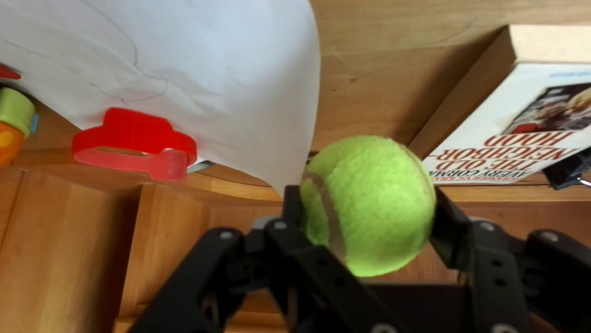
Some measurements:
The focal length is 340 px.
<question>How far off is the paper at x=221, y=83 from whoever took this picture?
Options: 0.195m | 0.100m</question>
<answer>0.195m</answer>
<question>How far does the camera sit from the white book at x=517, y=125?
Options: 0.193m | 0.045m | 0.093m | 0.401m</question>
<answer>0.193m</answer>
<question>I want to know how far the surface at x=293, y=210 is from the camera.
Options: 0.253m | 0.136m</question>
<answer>0.136m</answer>
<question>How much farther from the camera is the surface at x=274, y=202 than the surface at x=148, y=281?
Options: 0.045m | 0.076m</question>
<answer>0.076m</answer>
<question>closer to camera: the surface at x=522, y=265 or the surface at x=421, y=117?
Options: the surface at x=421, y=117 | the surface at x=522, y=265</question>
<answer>the surface at x=522, y=265</answer>
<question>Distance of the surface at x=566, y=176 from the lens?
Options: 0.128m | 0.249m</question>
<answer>0.249m</answer>
